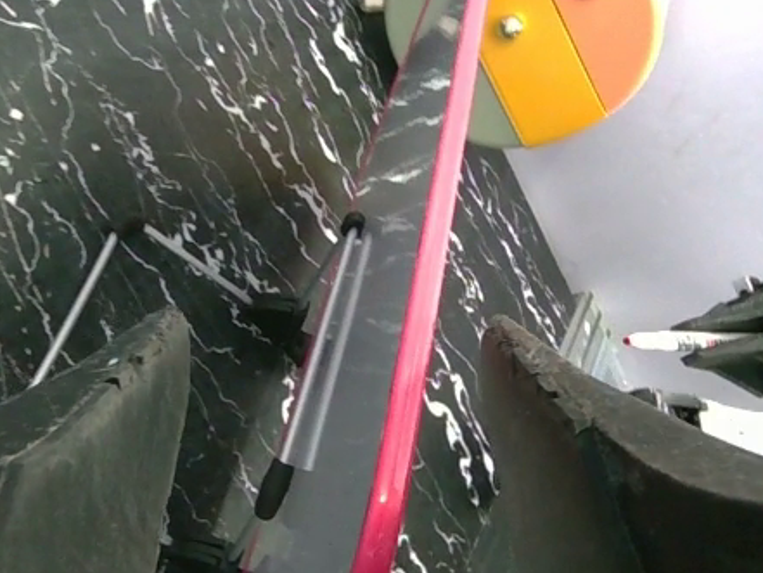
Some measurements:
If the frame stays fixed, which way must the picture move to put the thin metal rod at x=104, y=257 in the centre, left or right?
right

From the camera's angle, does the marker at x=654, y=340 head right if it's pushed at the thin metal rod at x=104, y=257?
no

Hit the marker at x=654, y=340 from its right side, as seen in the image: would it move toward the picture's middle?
yes

